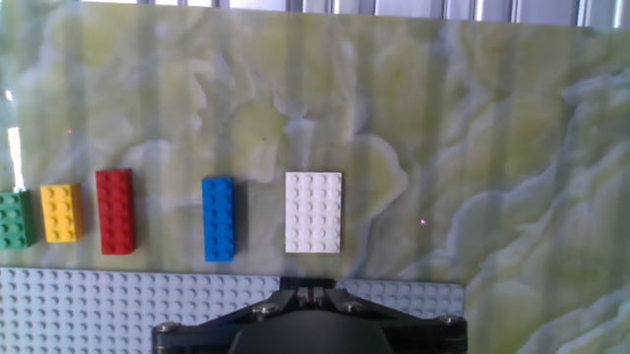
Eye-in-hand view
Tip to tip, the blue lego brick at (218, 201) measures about 0.05 metres.
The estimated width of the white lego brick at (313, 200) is 0.03 metres.
